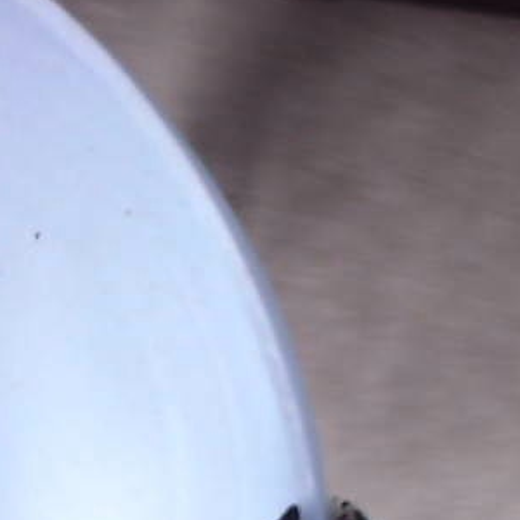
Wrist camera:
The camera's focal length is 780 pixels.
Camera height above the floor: 28.2 centimetres
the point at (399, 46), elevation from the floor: 0.0 centimetres
